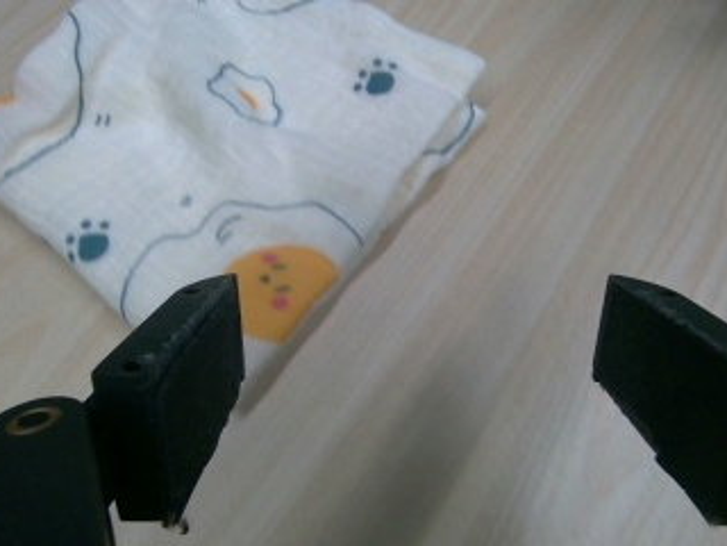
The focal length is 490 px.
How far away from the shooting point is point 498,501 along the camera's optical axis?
0.136 meters

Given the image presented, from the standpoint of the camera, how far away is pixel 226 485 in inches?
5.53

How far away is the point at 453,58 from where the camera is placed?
187 millimetres

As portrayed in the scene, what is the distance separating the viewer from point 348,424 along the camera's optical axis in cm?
14.6

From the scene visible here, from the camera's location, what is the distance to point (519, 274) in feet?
0.542

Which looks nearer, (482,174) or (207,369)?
(207,369)

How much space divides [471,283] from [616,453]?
6.6cm

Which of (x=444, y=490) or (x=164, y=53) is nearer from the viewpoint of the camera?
(x=444, y=490)

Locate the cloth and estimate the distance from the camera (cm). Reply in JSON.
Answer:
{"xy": [214, 160], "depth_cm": 17.3}

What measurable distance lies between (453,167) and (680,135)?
0.299 ft

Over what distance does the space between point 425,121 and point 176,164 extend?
9.0cm

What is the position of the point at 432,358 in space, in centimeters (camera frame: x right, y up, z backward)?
(2.2, -2.7, -15.4)

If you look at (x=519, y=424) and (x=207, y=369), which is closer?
(x=207, y=369)

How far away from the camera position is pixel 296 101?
0.613 feet

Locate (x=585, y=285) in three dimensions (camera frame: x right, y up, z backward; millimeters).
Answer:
(74, -4, -163)

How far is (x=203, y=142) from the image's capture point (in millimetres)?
176

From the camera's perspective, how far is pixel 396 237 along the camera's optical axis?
173 millimetres

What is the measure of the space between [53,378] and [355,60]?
0.151 meters
